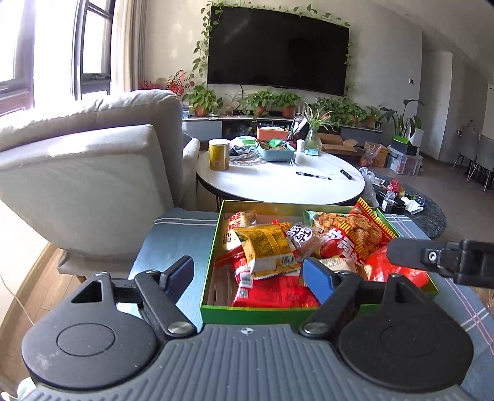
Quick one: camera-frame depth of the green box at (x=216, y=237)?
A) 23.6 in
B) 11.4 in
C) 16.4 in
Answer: B) 11.4 in
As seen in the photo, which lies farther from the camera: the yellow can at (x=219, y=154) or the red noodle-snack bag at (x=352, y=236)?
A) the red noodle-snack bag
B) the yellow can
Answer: B) the yellow can
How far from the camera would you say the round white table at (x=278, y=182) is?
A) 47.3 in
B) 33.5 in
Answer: B) 33.5 in
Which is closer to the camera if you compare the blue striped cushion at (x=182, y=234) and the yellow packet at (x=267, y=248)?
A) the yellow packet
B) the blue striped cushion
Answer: A) the yellow packet
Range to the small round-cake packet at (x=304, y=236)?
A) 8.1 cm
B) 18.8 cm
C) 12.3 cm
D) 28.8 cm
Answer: D) 28.8 cm
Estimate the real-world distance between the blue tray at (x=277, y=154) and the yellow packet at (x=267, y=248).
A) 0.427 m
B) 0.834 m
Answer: B) 0.834 m
